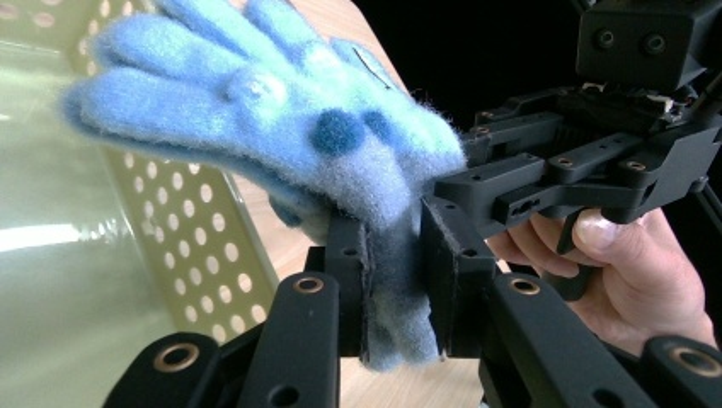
From the camera's viewpoint, the closer of the point at x=113, y=203 and the glove at x=281, y=119 is the glove at x=281, y=119.
The distance from the camera to the basket wall at x=194, y=230 is 7.0 in.
The scene depth at the point at x=227, y=97 is 3.1 in.
Measured from the camera, the closer of the point at x=28, y=264 and the point at x=411, y=140 is the point at x=411, y=140.
The basket wall at x=194, y=230 and the point at x=113, y=203 are 2.6 in apart.
The z-distance from the camera to the point at x=103, y=345 is 6.9 in.
The direct distance between the glove at x=281, y=119 and the point at x=103, y=345 works out to 6.5 in.
